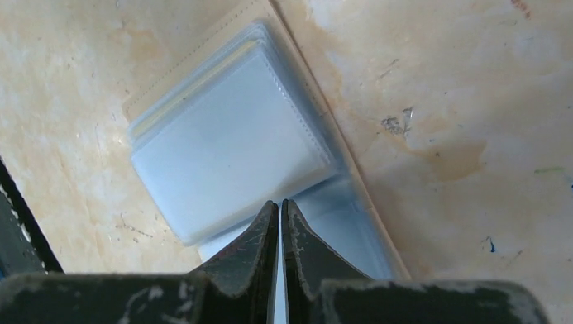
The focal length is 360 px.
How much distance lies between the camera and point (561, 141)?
116 millimetres

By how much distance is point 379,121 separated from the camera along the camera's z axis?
141mm

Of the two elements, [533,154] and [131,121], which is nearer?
[533,154]

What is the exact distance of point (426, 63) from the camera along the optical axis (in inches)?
5.08

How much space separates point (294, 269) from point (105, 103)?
0.18 metres

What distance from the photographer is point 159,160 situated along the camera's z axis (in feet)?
0.57

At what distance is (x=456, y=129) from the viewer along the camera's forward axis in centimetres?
12.9

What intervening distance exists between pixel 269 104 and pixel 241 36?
3.4 cm

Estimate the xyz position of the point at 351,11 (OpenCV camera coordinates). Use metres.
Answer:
(0.025, -0.058, 0.137)

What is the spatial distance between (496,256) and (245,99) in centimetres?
11.5

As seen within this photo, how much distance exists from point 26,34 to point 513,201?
288 mm

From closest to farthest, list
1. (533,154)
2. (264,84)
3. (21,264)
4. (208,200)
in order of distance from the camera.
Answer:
(533,154) < (264,84) < (208,200) < (21,264)

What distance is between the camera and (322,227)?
0.16 metres

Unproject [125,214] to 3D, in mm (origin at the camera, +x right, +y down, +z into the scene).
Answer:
(-100, 33, 223)

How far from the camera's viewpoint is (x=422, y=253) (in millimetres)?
145

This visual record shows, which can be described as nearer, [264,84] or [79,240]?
[264,84]

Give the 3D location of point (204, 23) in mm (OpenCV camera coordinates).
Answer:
(-39, -65, 168)

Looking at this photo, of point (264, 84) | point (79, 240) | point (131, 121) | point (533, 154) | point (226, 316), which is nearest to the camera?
point (226, 316)

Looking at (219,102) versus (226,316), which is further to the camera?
(219,102)

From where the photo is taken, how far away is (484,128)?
4.94 inches

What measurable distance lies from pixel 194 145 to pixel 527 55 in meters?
0.13

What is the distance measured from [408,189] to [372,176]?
15 millimetres

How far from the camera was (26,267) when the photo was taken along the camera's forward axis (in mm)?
291
